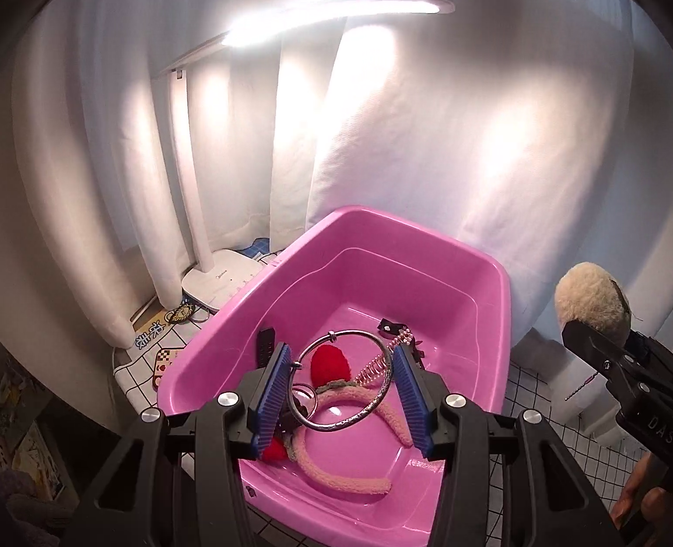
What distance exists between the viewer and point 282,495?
0.415 ft

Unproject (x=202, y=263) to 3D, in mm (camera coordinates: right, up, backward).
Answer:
(-257, 20, -469)

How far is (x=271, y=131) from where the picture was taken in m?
0.425

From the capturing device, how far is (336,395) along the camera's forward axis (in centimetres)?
32.5

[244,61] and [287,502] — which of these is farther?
[244,61]

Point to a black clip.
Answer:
(266, 347)

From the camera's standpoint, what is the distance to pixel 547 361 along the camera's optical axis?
35.9cm

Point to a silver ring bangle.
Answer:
[342, 382]

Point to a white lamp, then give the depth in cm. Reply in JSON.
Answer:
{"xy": [220, 282], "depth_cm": 47.0}

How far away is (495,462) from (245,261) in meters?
0.570

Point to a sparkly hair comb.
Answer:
(386, 361)

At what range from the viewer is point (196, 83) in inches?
10.74

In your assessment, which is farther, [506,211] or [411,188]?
[411,188]

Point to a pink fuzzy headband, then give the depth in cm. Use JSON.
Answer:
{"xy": [350, 485], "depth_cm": 24.1}

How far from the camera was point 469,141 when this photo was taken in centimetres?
29.0

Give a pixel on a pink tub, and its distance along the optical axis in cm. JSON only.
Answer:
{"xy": [495, 295], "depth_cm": 28.1}

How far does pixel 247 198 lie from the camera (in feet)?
1.623

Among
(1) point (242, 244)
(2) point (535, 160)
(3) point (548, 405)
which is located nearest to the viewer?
(2) point (535, 160)

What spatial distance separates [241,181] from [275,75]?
0.205 meters

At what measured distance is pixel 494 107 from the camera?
240mm

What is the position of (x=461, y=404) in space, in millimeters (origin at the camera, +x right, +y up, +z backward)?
(38, -40, -69)

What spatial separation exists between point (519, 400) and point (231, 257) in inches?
24.05

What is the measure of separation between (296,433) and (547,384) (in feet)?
1.519
